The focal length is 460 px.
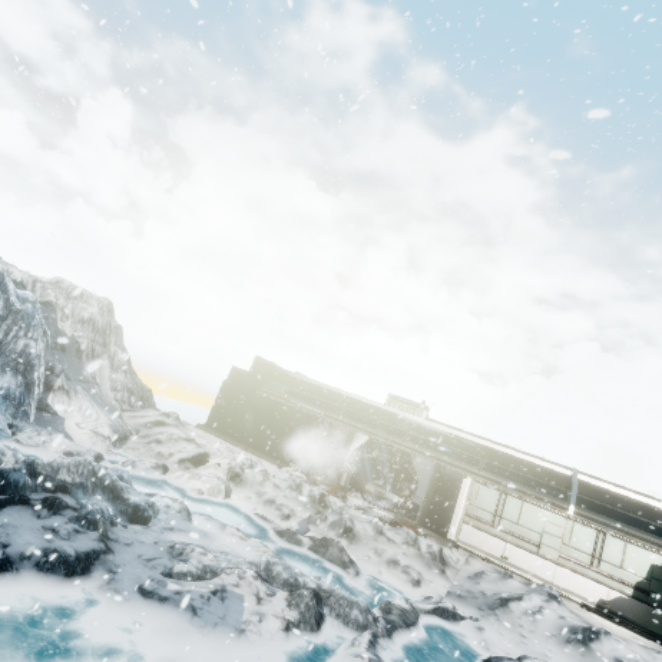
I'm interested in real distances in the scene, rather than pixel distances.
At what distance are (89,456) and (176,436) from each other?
16.4ft

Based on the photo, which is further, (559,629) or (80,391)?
(80,391)

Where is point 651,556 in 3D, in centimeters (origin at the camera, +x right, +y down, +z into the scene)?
(1158, 815, 1721)

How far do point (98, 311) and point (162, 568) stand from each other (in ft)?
58.5

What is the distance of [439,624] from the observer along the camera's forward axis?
13552mm

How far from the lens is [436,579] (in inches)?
636

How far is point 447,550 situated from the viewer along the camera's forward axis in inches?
730

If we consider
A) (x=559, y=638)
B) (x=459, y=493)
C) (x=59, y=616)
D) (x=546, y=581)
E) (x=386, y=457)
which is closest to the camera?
(x=59, y=616)

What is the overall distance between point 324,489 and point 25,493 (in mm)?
13268

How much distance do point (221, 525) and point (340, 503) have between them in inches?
278

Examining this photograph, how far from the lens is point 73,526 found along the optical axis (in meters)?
9.52

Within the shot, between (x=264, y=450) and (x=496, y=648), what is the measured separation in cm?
1402

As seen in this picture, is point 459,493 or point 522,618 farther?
point 459,493

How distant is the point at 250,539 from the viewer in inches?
543

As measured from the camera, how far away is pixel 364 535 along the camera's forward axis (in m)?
17.2

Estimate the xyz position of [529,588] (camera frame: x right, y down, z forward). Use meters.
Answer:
(6.83, 8.84, 16.45)

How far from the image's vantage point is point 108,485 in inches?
468

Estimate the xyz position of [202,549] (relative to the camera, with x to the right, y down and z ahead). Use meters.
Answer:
(-3.02, 5.12, 11.12)

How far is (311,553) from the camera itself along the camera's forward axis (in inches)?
592

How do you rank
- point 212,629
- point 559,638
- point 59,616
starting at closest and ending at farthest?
1. point 59,616
2. point 212,629
3. point 559,638

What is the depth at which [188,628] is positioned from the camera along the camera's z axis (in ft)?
27.6

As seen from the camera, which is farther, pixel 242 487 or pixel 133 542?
pixel 242 487

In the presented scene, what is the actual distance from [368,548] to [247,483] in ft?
17.4
